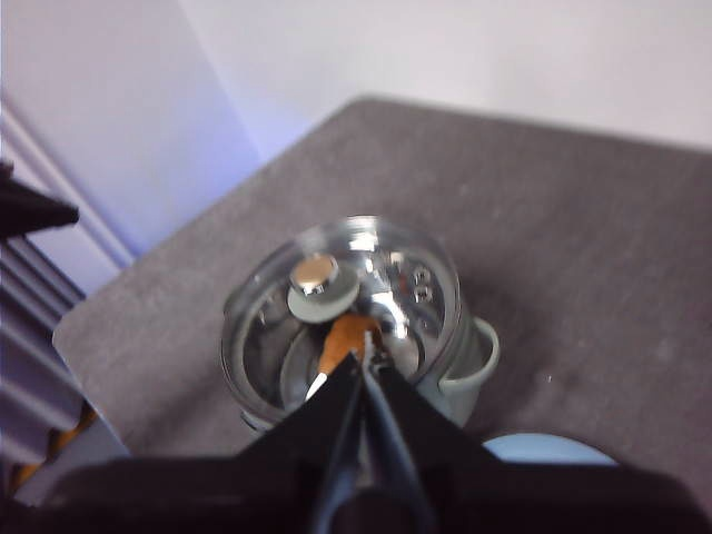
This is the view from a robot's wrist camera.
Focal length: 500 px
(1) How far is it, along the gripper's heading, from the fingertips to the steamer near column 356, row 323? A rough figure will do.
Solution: 34 centimetres.
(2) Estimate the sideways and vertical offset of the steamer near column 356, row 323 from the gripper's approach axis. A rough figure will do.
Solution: Left: 1 centimetre, down: 17 centimetres.
